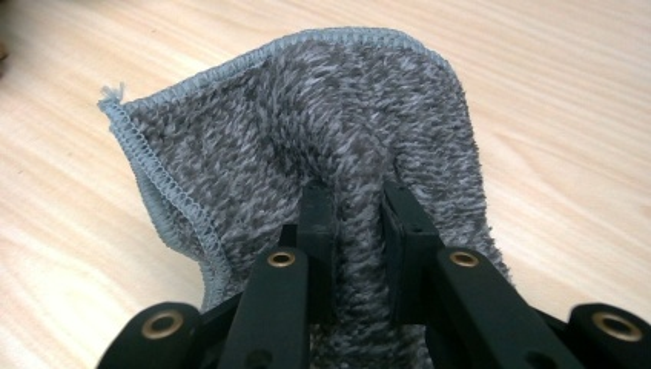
Prompt: How much farther into the scene does the spot at pixel column 103, row 202 lie than the spot at pixel column 502, row 279 in inches? Digits only.
Response: 4.4

Prompt: From the camera's point of view, is the spot at pixel column 132, row 65 more than 11 inches away?
Response: No.

Prompt: In three-dimensional space, how far apart are the spot at pixel column 376, row 188 and the spot at pixel column 502, row 279 in inches? Digits only.
Response: 1.6

Prompt: what depth is the spot at pixel column 376, row 188 at
Give it in inches. Digits only.
Response: 3.7

Prompt: From where the camera sits, does the spot at pixel column 43, row 348 lie nearer than the spot at pixel column 88, row 177?
Response: Yes.

Prompt: Need depth of the spot at pixel column 485, row 242 from the camera. Give it in inches. Digits only.
Response: 4.4

Prompt: Between the spot at pixel column 485, row 242 and the spot at pixel column 103, row 202, how far is it in inches? Digits only.
Response: 7.2

